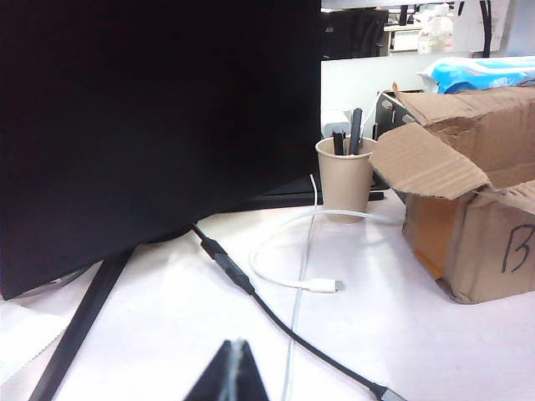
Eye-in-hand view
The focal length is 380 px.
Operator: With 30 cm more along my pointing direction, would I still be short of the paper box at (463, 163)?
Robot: no
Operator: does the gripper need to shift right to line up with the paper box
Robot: yes
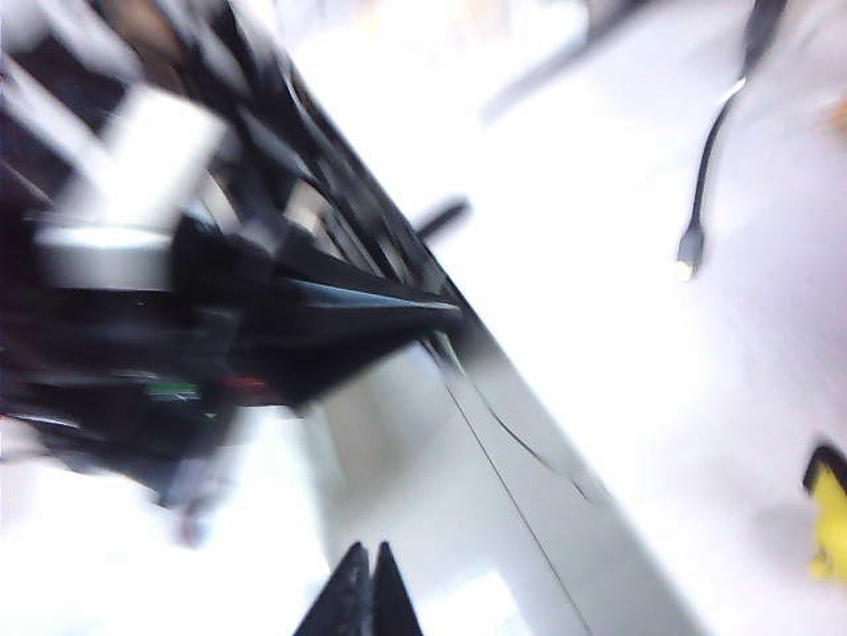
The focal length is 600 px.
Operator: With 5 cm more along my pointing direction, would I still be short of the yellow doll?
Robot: yes
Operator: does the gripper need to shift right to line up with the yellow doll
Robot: yes
